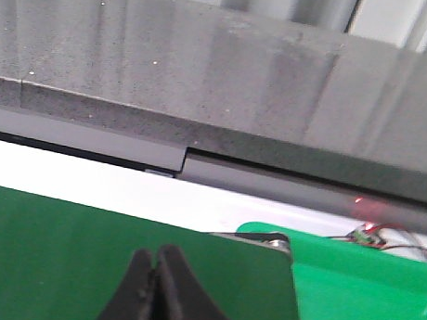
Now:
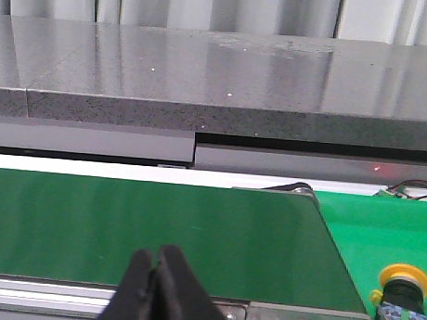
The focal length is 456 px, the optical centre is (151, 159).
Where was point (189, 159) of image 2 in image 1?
[177, 168]
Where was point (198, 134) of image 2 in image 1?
[189, 149]
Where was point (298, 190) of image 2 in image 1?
[275, 243]
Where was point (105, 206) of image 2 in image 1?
[84, 244]
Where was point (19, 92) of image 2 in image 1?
[13, 82]
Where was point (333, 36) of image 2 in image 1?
[346, 29]
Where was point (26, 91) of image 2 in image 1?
[21, 82]
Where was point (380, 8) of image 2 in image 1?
[398, 10]
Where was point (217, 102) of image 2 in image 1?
[214, 120]
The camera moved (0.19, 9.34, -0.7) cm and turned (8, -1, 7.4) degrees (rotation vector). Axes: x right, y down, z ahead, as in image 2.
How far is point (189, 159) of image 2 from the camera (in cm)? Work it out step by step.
Same point in image 1: (177, 168)
Lens distortion: small
Corrected for the turn = (177, 168) rotated by (-8, 1, -7.4) degrees = (190, 228)
Parallax in y = 228 - 159 = 69 px
Pixels from centre = 228 - 159 = 69 px
Depth = (focal length · move down - pixels from centre · move ahead) / parallax = (456 · 9.34 - 69 · (-0.7)) / 69 = (4259.04 - (-48.3)) / 69 = 4307.34 / 69 = 62.4 cm
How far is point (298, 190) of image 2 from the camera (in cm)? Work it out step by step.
Same point in image 1: (275, 243)
Lens distortion: small
Corrected for the turn = (275, 243) rotated by (-8, 1, -7.4) degrees = (302, 293)
Parallax in y = 293 - 190 = 103 px
Pixels from centre = 293 - 159 = 134 px
Depth = (focal length · move down - pixels from centre · move ahead) / parallax = (456 · 9.34 - 134 · (-0.7)) / 103 = (4259.04 - (-93.8)) / 103 = 4352.84 / 103 = 42.3 cm
